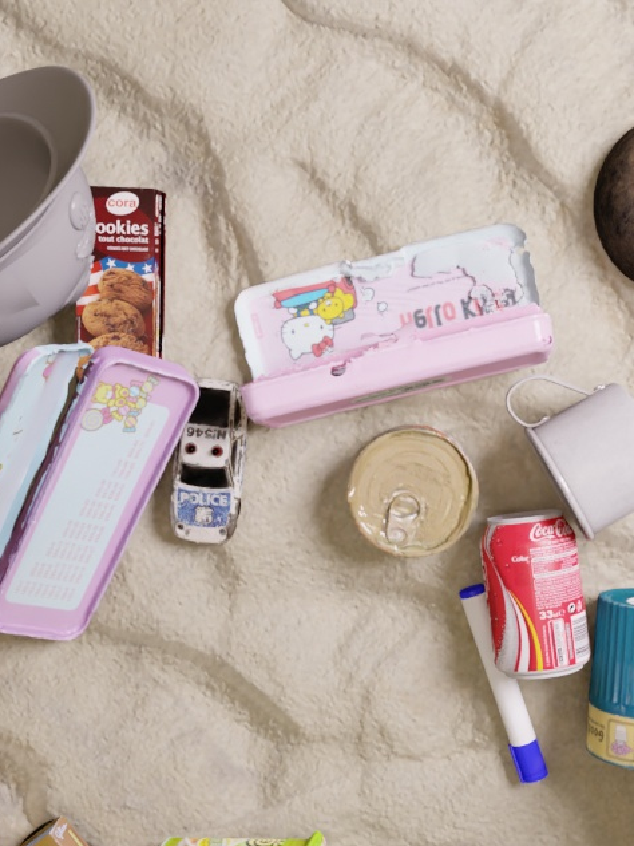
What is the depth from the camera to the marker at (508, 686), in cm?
84.8
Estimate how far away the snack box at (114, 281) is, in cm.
81.3
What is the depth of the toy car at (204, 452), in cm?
82.3
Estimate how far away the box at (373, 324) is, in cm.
79.0
